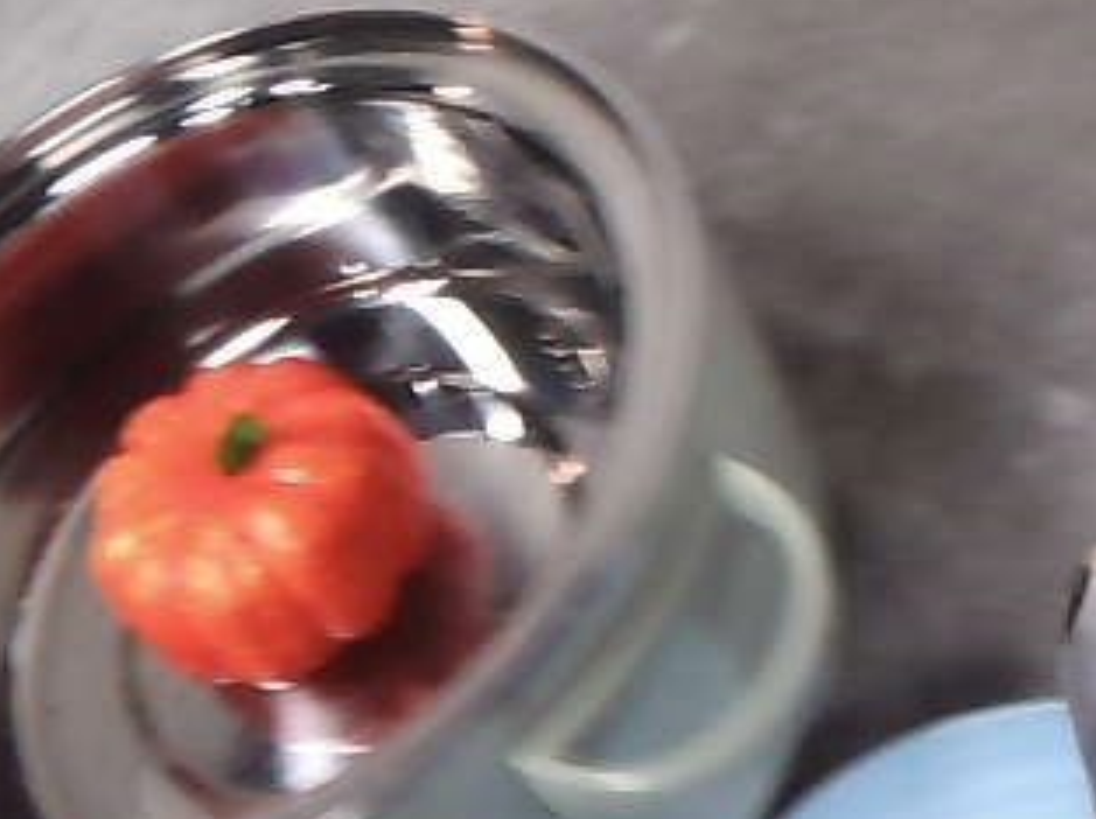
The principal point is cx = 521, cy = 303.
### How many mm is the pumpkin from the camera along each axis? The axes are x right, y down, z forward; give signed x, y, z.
-60, 44, 366

